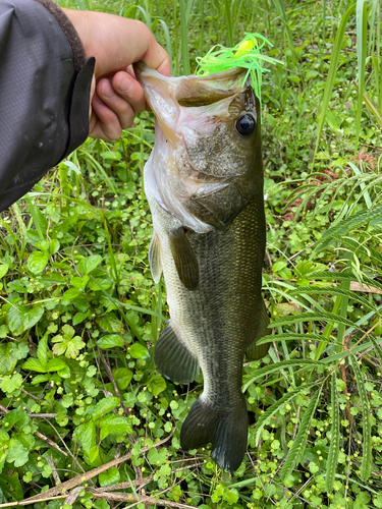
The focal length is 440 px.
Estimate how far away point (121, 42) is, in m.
0.359
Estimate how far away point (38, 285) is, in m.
0.498
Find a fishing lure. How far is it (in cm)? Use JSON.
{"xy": [238, 59], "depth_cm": 32.2}
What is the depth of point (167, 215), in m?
0.371
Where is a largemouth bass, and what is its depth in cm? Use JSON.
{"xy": [209, 246], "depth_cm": 37.7}
